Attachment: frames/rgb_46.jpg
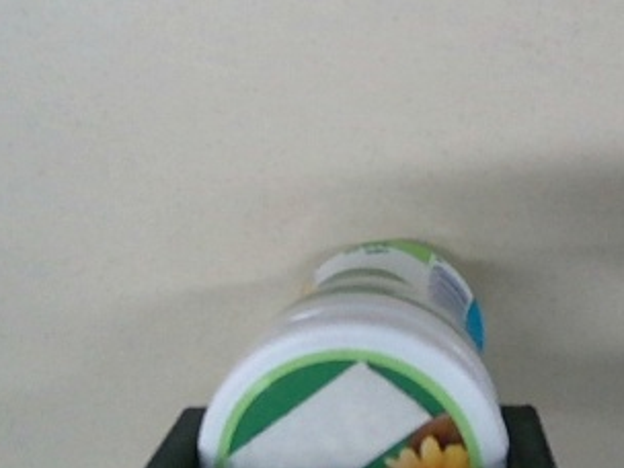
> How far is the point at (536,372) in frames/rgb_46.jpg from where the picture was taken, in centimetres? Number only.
22.3
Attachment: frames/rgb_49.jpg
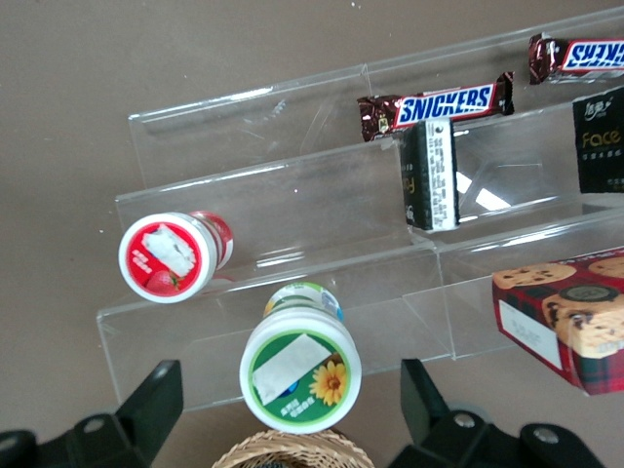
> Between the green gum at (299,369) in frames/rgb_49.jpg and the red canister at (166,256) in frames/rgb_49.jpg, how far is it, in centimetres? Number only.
10.9
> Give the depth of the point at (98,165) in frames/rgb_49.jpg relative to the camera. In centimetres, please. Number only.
38.6
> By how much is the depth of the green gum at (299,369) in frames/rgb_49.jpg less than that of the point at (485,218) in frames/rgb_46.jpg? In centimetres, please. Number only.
5.0
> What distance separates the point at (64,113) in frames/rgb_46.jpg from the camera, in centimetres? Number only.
23.3
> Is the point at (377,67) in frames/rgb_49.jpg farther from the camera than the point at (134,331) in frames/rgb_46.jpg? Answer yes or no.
Yes.
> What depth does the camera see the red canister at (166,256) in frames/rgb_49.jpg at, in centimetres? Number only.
22.2
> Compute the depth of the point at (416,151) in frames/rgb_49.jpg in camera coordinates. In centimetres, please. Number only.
25.3
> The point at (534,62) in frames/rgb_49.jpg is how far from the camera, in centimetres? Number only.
34.9
